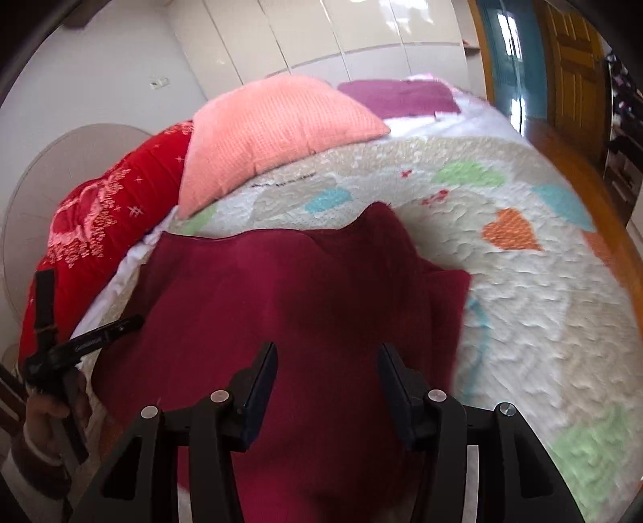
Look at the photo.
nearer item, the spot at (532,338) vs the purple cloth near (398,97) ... spot at (532,338)
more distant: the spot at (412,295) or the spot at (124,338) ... spot at (124,338)
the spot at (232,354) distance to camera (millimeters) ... 170
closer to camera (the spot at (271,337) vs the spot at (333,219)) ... spot at (271,337)
